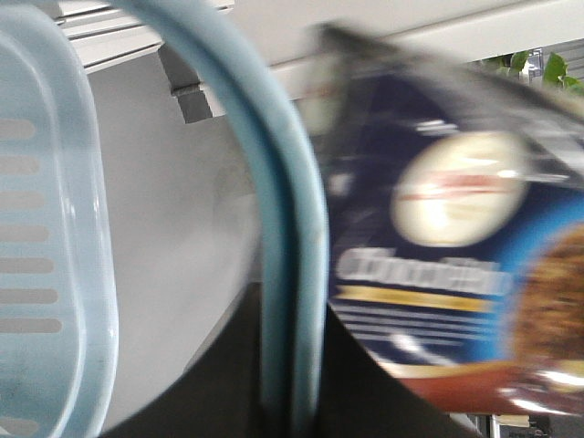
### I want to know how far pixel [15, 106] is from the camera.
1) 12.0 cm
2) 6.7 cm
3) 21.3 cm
3)

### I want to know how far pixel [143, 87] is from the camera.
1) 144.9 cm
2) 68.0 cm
1)

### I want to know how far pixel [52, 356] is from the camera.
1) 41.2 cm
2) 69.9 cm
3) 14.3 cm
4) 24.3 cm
4)

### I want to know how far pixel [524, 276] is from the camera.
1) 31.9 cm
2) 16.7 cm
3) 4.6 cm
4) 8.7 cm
2)

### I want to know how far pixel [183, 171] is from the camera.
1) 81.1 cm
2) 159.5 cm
2)

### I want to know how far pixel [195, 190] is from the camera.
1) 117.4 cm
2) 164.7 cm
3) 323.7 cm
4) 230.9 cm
2)

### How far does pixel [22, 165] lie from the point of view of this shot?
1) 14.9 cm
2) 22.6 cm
2)

